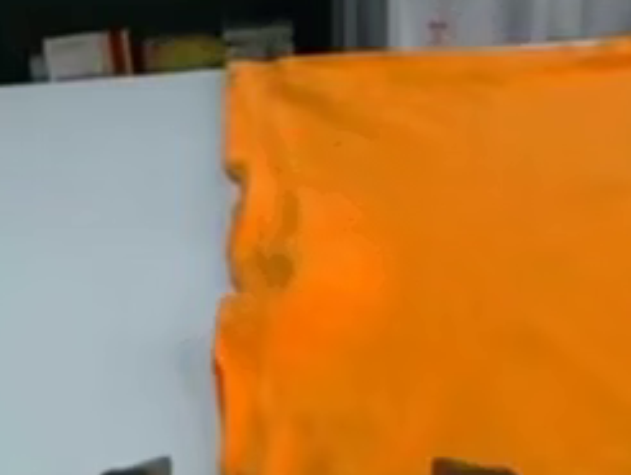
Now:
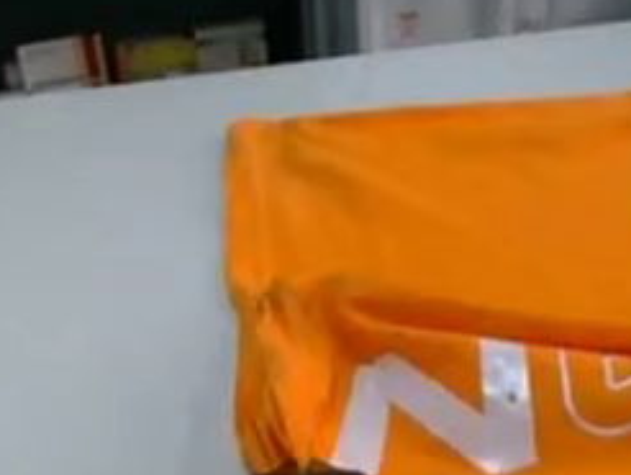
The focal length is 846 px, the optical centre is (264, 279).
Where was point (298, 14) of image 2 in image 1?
[329, 19]
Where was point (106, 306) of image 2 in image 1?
[101, 299]
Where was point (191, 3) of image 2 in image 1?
[220, 4]
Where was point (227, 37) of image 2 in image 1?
[255, 38]
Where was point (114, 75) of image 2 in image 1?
[138, 70]
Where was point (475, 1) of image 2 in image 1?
[507, 13]
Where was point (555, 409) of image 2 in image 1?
moved
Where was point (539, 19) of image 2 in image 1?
[572, 34]
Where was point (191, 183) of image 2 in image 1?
[200, 177]
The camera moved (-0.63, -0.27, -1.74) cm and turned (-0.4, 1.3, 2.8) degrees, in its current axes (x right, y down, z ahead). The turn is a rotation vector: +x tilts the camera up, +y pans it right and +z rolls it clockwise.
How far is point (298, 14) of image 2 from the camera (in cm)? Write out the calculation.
Match in image 1: (329, 19)
Lens distortion: small
Corrected for the turn = (329, 19) rotated by (0.4, -1.3, -2.8) degrees = (297, 10)
Shift in y = 10 - 14 = -4 px, too small to triangulate
Estimated depth ~ 187.8 cm
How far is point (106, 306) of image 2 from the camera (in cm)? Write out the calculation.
Match in image 1: (101, 299)
Lens distortion: small
Corrected for the turn = (101, 299) rotated by (0.4, -1.3, -2.8) degrees = (82, 302)
Shift in x = 82 - 106 = -24 px
Pixels from centre = 82 - 264 = -182 px
Depth = (focal length * move right - pixels from centre * move ahead) / shift = (846 * (-0.63) - (-182) * (-1.74)) / (-24) = (-532.98 - 316.68) / (-24) = -849.66 / (-24) = 35.4 cm
